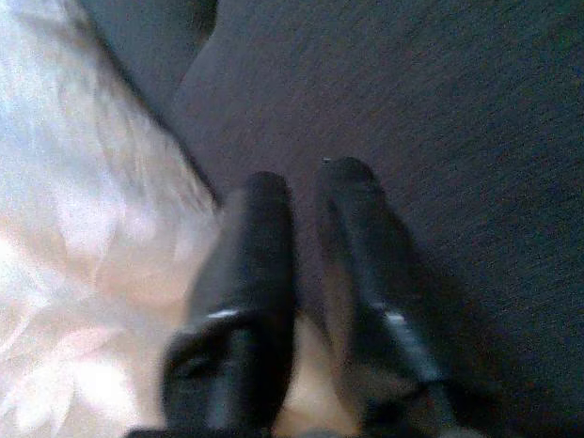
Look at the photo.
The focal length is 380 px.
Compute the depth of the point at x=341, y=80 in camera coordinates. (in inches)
5.7 in.
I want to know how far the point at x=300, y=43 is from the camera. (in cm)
15.2 cm.
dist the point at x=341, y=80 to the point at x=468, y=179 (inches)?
2.4 in.
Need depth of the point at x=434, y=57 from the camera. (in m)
0.114 m.
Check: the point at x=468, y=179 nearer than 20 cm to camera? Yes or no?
Yes.
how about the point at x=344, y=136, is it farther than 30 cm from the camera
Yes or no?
No.
